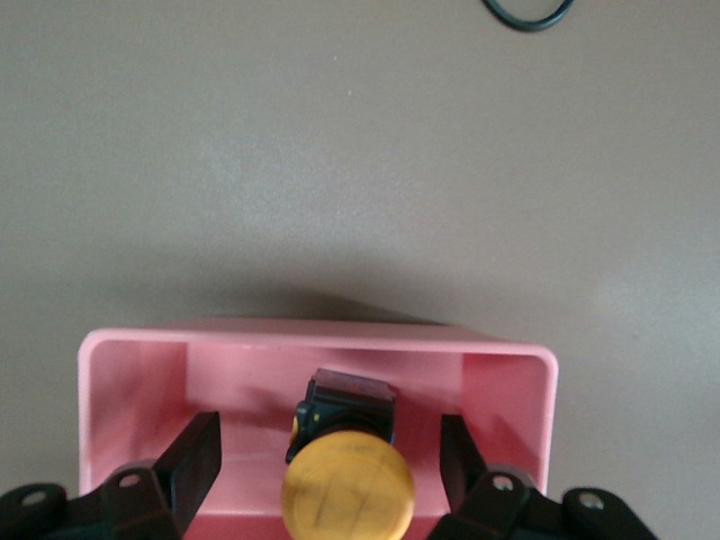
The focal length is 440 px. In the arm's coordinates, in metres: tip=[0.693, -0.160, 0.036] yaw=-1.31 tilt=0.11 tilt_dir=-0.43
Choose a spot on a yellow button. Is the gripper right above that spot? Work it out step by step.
Yellow button: pixel (349, 489)
Where the gripper would land: (334, 430)
Offset right in the picture ≈ 0.004 m
Offset up in the picture ≈ 0.000 m
Picture right, in the arm's axes = (cos(yaw), sin(yaw)) = (cos(-1.31), sin(-1.31)) = (0.258, -0.966)
Picture up, in the arm's axes = (-sin(yaw), cos(yaw)) = (0.966, 0.258)
Move = offset right × picture right + offset up × picture up = 0.004 × (0.258, -0.966) + 0.000 × (0.966, 0.258) = (0.001, -0.004) m
New position = tip + move = (0.693, -0.160) + (0.001, -0.004) = (0.694, -0.164) m
Distance to move = √(0.001² + (-0.004)²) = 0.004 m
Lined up (within 0.02 m)? 0.004 < 0.02, so yes
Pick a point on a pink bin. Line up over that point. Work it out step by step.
Pink bin: pixel (243, 368)
Where the gripper would land: (334, 430)
Offset right in the picture ≈ -0.040 m
Offset up in the picture ≈ 0.016 m
Picture right, in the arm's axes = (cos(yaw), sin(yaw)) = (cos(-1.31), sin(-1.31)) = (0.258, -0.966)
Picture up, in the arm's axes = (-sin(yaw), cos(yaw)) = (0.966, 0.258)
Move = offset right × picture right + offset up × picture up = -0.040 × (0.258, -0.966) + 0.016 × (0.966, 0.258) = (0.005, 0.043) m
New position = tip + move = (0.693, -0.160) + (0.005, 0.043) = (0.698, -0.117) m
Distance to move = √(0.005² + 0.043²) = 0.043 m
Lined up to begin with (within 0.02 m)? 0.043 ≥ 0.02, so no
